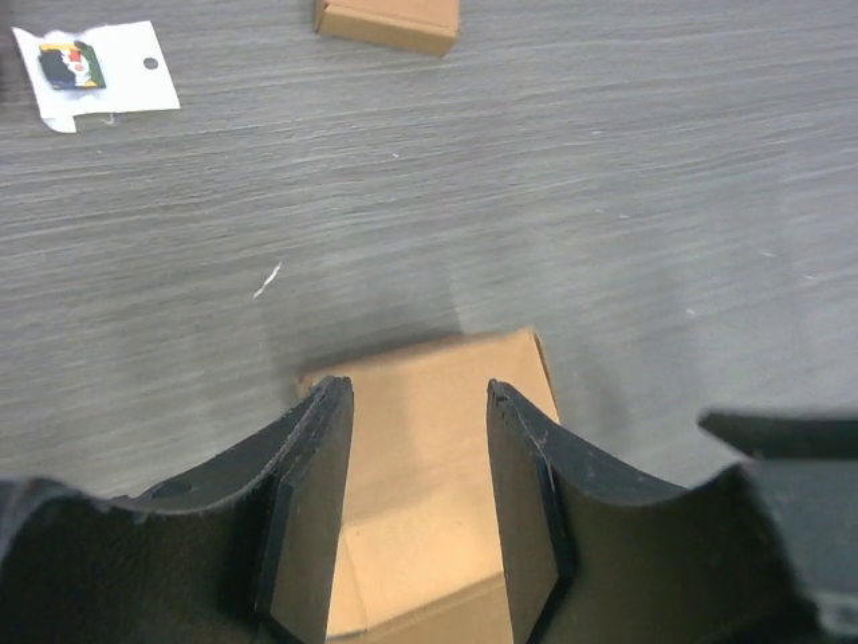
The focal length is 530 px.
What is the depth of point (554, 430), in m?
0.103
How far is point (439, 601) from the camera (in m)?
0.331
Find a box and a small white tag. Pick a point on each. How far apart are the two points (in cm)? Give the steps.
Box: at (416, 26), depth ≈ 31.3 cm
Small white tag: at (124, 61), depth ≈ 28.5 cm
Difference across the image ≈ 16.3 cm
Depth difference = 31.3 - 28.5 = 2.8 cm
Total distance = sqrt(difference across the image^2 + depth difference^2) = sqrt(16.3^2 + 2.8^2) = 16.5 cm
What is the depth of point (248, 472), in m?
0.081
